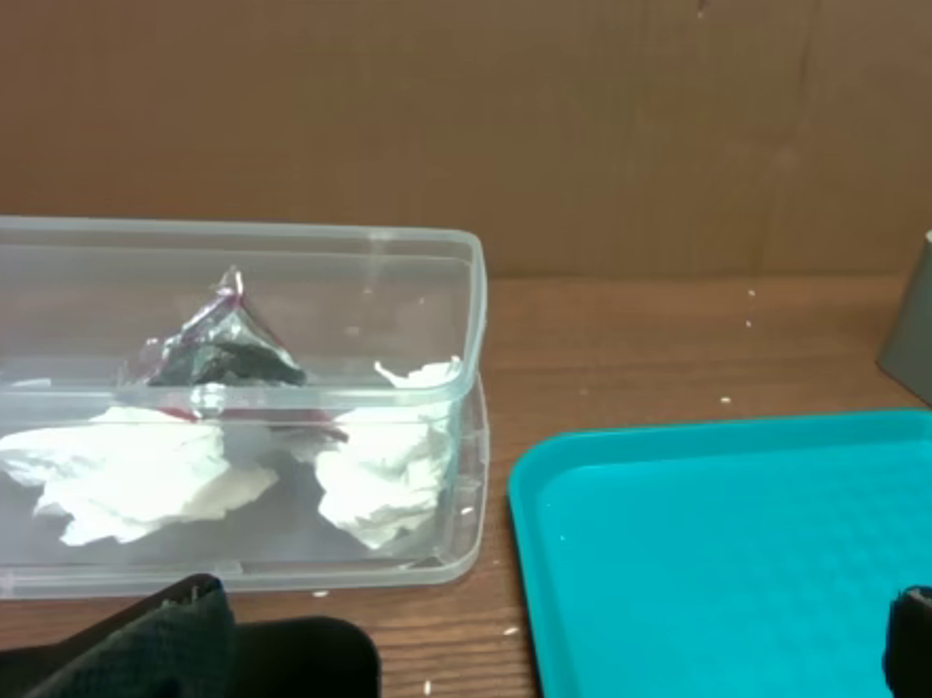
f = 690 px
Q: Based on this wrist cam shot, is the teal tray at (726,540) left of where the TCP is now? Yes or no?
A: No
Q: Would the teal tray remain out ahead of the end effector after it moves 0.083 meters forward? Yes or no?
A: Yes
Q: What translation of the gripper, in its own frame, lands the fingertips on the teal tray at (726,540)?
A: Right 0.082 meters, then down 0.154 meters, then forward 0.199 meters
